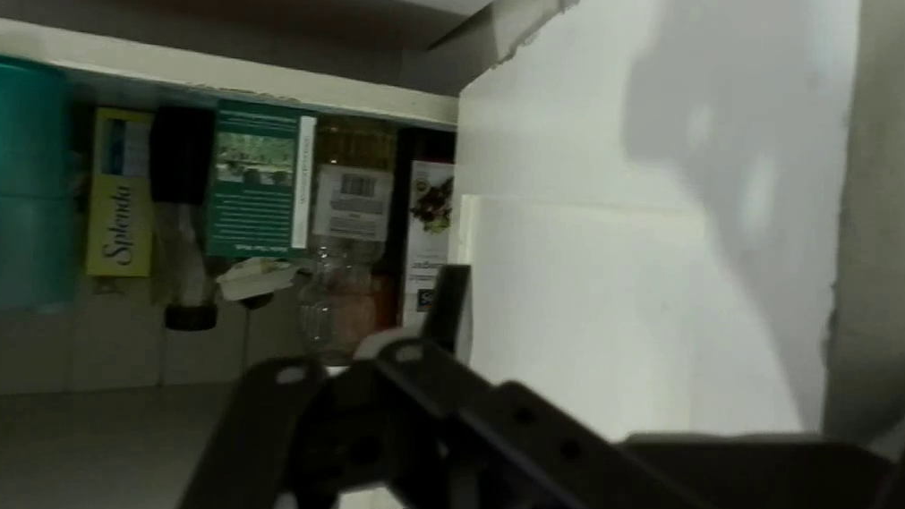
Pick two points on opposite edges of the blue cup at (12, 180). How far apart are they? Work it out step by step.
Actual span ≈ 14.2 cm
Edges: (12, 58), (12, 309)
Span in the image = 309 − 58 = 251 px
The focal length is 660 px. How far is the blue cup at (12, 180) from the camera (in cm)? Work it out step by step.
Depth = focal length × actual span ÷ span in the image = 660 × 14.2 ÷ 251 = 37.3 cm
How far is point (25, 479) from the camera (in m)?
0.464
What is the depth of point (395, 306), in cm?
54.9
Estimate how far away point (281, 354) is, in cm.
76.2
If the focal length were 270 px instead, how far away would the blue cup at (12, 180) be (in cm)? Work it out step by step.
Depth = focal length × actual span ÷ span in the image = 270 × 14.2 ÷ 251 = 15.3 cm
